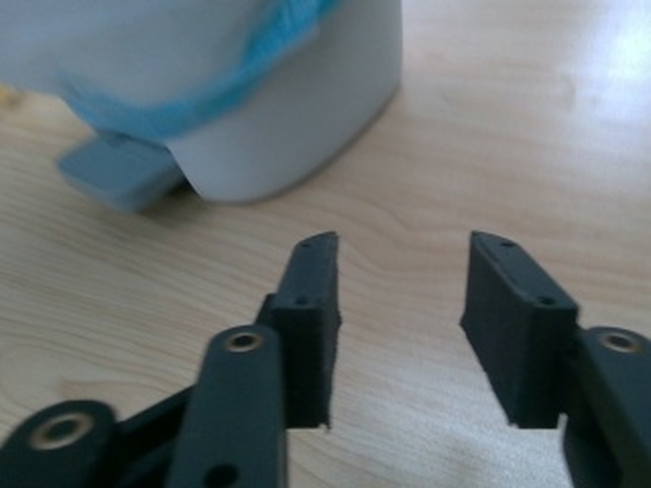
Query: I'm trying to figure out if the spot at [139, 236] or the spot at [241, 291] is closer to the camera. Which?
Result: the spot at [241, 291]
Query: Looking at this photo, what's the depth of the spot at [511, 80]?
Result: 268 millimetres
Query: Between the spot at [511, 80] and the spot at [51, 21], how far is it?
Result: 238 millimetres
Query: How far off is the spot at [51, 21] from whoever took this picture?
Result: 152 millimetres
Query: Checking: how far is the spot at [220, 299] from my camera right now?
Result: 199 millimetres
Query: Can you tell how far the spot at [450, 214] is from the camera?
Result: 205 millimetres
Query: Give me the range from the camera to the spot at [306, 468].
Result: 145 millimetres
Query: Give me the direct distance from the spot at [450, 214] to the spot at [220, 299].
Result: 112 millimetres
